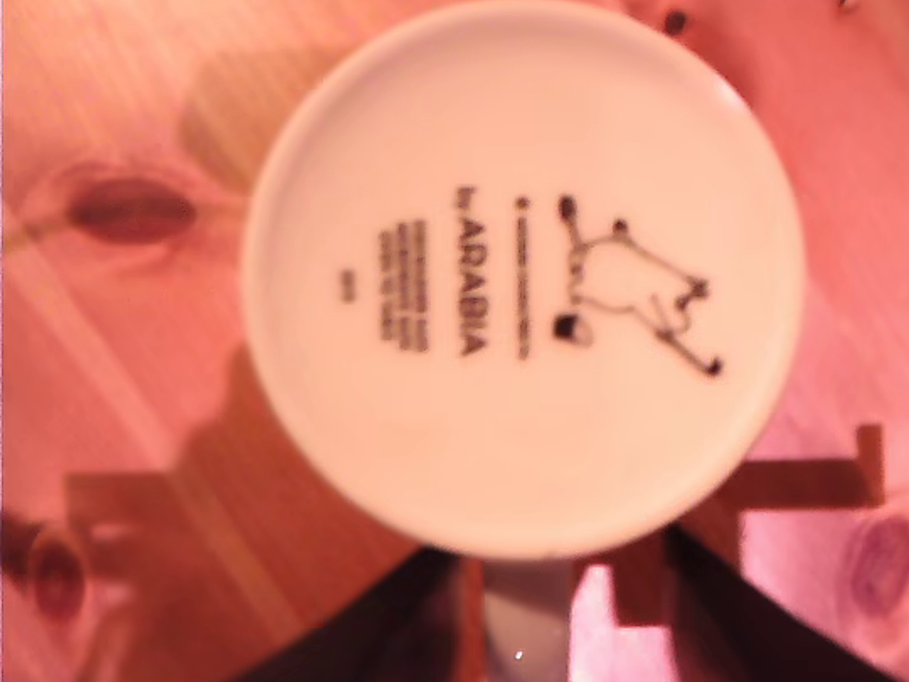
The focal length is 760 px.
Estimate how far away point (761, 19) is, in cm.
17.5
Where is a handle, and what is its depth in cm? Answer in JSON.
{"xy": [520, 628], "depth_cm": 11.5}
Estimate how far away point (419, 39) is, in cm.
9.1
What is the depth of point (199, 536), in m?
0.17
